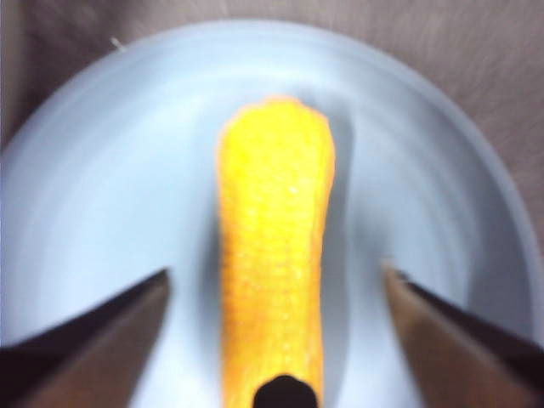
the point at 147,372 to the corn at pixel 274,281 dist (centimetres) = 6
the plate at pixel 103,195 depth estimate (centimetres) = 16
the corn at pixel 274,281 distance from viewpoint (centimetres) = 12
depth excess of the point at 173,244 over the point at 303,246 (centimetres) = 4
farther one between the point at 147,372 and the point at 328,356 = point at 328,356
